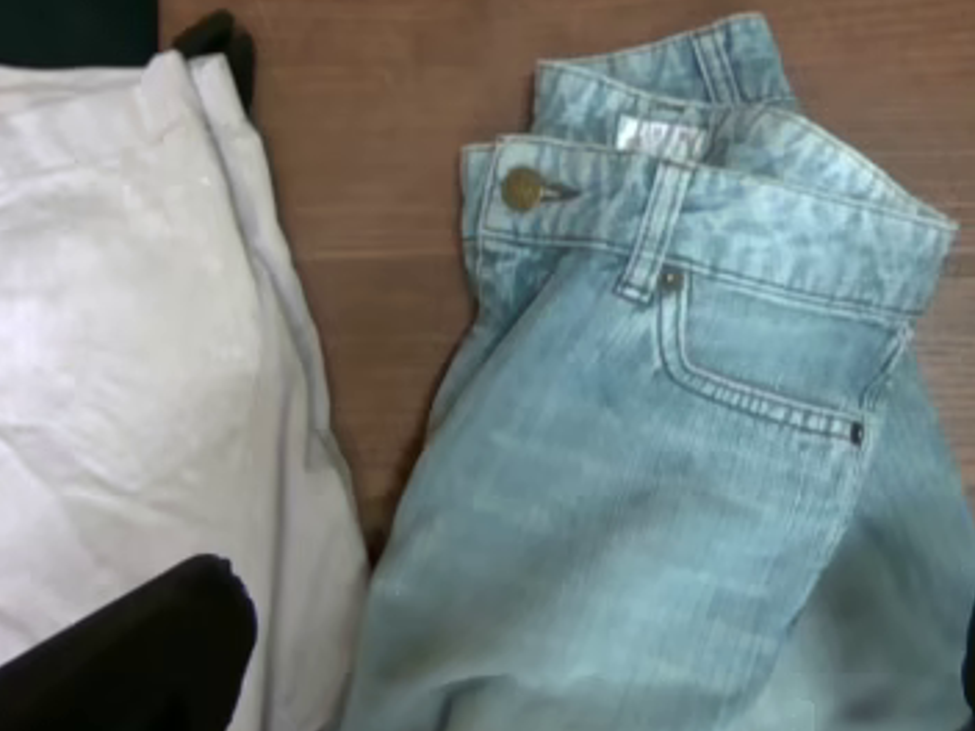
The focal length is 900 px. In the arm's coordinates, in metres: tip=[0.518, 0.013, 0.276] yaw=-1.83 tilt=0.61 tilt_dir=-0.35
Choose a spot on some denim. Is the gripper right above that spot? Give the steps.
Denim: at (610, 488)
Going straight down, the gripper lands at: (567, 482)
Gap right in the picture ≈ 0.015 m
Gap up in the picture ≈ -0.001 m
Picture right, in the arm's axes = (cos(yaw), sin(yaw)) = (cos(-1.83), sin(-1.83)) = (-0.256, -0.967)
Picture up, in the arm's axes = (-sin(yaw), cos(yaw)) = (0.967, -0.256)
Move = gap right × picture right + gap up × picture up = 0.015 × (-0.256, -0.967) + (-0.001) × (0.967, -0.256) = (-0.005, -0.014) m
New position = tip + move = (0.518, 0.013) + (-0.005, -0.014) = (0.513, -0.001) m
Length of the move = √((-0.005)² + (-0.014)²) = 0.015 m
Lined up (within 0.02 m)? 0.015 < 0.02, so yes
